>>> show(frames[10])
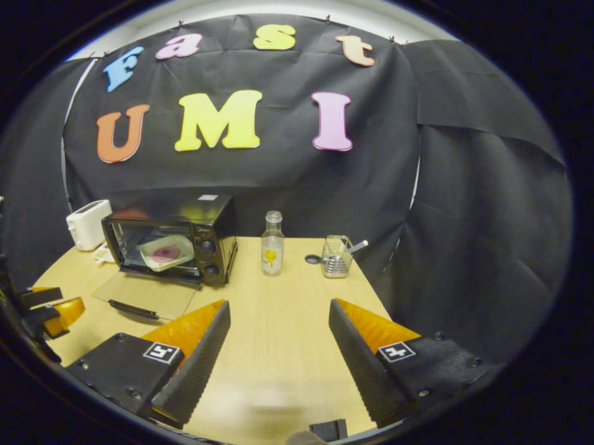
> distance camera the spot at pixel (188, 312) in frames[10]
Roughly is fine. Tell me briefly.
About 35 cm from the camera.
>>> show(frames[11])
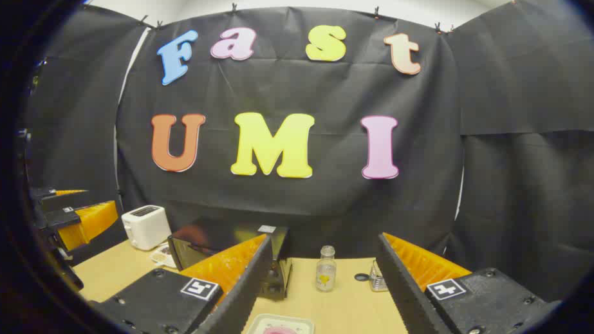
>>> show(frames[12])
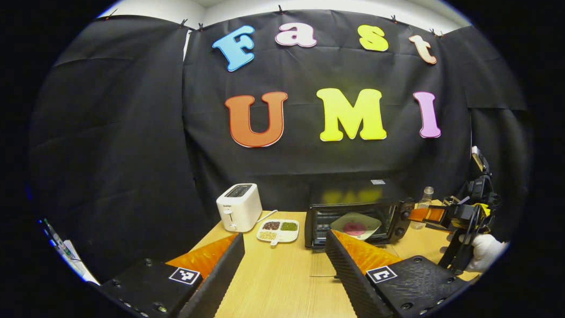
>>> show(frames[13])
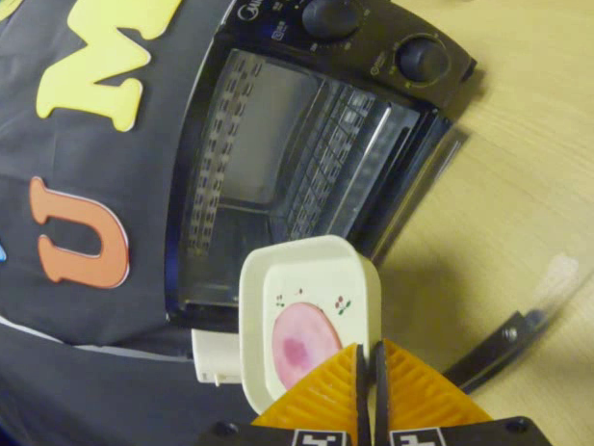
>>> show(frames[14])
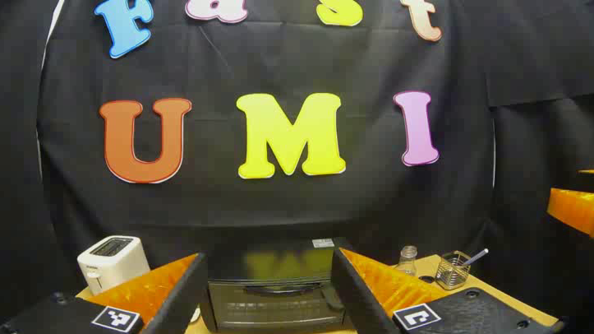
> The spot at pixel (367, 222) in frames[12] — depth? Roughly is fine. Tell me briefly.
That's 49 cm.
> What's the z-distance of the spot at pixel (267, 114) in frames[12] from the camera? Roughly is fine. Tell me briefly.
About 80 cm.
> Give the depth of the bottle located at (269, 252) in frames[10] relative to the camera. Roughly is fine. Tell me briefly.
That's 49 cm.
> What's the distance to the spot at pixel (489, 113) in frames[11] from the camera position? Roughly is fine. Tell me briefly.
Around 58 cm.
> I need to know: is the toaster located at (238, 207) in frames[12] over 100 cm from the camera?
no
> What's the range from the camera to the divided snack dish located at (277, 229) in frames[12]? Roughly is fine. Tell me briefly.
The depth is 59 cm.
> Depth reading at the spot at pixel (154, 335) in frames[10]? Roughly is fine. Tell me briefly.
The depth is 7 cm.
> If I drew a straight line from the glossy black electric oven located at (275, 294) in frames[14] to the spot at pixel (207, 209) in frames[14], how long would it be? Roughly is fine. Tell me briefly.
Roughly 43 cm.
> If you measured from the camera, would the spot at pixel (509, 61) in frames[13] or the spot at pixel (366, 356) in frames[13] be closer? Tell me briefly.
The spot at pixel (366, 356) in frames[13], it seems.
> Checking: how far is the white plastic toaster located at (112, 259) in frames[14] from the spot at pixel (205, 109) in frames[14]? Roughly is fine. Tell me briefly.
approx 56 cm
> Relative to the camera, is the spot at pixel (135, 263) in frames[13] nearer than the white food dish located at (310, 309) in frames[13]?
no
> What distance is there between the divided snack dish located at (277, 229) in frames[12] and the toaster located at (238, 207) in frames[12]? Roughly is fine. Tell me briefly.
My estimate is 18 cm.
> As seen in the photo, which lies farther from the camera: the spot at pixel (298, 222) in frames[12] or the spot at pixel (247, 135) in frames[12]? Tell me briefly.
The spot at pixel (247, 135) in frames[12] is deeper.
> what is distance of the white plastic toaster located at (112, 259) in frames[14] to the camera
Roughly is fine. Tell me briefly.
Estimated at 47 cm.
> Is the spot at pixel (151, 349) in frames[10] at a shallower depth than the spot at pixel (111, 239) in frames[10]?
yes
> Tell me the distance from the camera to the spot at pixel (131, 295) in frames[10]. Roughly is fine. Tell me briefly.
About 34 cm from the camera.
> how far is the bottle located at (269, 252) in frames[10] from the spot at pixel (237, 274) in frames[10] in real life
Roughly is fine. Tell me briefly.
Roughly 12 cm.
